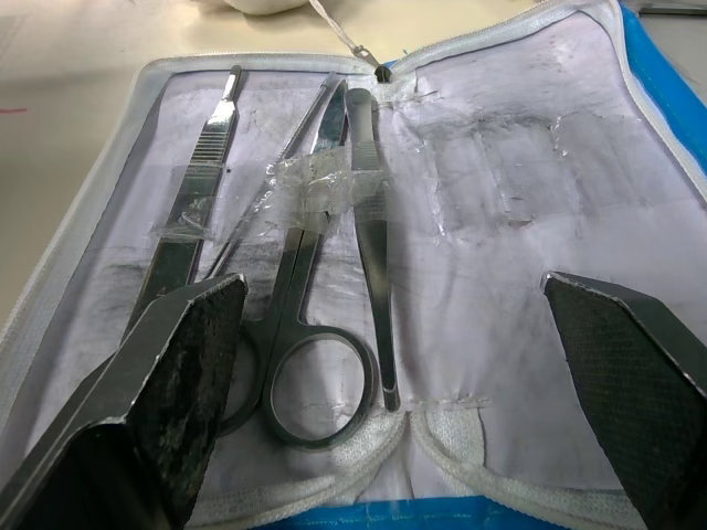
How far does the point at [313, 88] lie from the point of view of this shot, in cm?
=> around 14.4 centimeters
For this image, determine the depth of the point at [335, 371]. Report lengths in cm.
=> around 8.8 centimeters
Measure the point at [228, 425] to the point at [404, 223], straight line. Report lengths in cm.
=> around 5.9 centimeters
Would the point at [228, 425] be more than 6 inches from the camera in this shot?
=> nope
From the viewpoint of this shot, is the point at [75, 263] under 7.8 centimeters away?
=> nope
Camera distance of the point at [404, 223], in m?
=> around 0.106 meters
